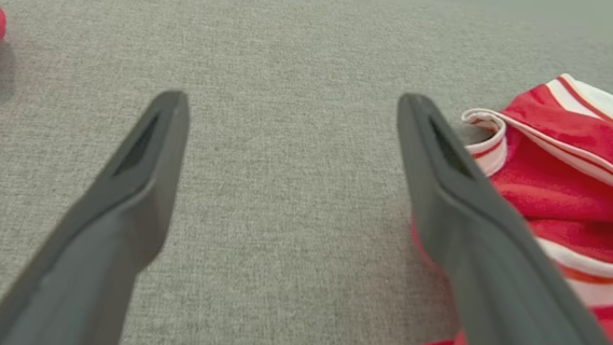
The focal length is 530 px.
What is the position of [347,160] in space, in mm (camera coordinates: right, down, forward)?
(19, -6, 253)

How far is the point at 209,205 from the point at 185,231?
16 millimetres

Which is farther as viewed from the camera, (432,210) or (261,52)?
(261,52)

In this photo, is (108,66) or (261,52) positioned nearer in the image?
(108,66)

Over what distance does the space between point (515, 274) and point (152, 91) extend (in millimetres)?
223

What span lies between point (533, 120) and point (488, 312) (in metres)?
0.234

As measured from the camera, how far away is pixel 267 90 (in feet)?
0.915

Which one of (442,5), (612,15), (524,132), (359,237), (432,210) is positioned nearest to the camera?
(432,210)

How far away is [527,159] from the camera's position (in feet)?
0.837

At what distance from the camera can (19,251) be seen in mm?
189

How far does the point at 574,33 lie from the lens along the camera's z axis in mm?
427

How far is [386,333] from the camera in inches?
7.84

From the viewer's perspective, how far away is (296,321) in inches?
7.66

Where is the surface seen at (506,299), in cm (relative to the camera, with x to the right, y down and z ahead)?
(2.5, 1.5, 7.0)

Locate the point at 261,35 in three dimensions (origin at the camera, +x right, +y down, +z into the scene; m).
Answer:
(-0.028, -0.086, 0.320)

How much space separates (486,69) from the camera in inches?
13.45

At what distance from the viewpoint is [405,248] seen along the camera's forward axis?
22.4 cm

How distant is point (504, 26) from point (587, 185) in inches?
8.31

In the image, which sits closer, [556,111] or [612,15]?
[556,111]

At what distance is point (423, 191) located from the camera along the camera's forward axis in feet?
0.292

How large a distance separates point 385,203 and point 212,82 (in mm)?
110

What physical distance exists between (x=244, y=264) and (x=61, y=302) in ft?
0.456

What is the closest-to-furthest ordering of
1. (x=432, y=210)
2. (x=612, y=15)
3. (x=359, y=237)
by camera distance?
(x=432, y=210), (x=359, y=237), (x=612, y=15)
